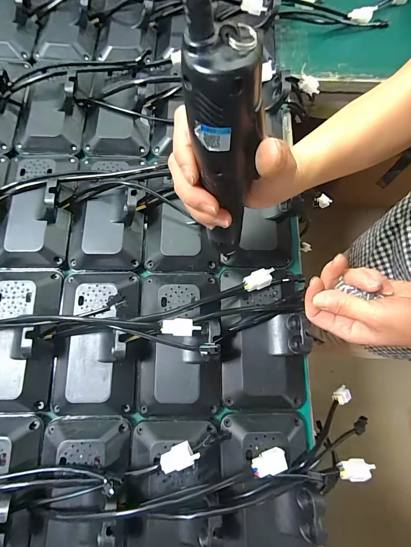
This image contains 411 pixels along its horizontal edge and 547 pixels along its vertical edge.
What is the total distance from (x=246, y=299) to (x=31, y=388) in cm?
25.3

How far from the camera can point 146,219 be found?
37.2 cm

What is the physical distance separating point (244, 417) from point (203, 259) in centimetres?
18.2

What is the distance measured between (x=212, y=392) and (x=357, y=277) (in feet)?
0.635

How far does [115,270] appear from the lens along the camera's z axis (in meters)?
0.357

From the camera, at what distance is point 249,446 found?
0.968 ft

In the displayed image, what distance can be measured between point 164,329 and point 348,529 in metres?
1.520

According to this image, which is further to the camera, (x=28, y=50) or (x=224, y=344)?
(x=28, y=50)

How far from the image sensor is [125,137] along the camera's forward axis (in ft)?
1.288

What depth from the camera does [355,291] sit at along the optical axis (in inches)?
10.72

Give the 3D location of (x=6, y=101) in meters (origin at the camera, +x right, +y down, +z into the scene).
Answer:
(-0.277, -0.239, 0.405)

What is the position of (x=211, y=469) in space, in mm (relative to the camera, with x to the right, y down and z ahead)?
(6, 201, 297)

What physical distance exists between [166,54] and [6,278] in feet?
1.277

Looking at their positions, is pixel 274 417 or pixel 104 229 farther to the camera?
pixel 104 229

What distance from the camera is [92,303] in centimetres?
32.9

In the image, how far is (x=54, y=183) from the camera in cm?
33.8

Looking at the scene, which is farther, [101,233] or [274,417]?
[101,233]

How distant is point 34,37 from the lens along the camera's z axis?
455 millimetres

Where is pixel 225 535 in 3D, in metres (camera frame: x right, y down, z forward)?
(0.019, 0.253, 0.280)

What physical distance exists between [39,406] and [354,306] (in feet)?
1.099

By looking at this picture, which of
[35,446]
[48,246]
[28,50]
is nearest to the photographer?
[35,446]

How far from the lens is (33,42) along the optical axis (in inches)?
17.83

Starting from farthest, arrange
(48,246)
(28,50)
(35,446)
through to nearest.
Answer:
(28,50) > (48,246) > (35,446)
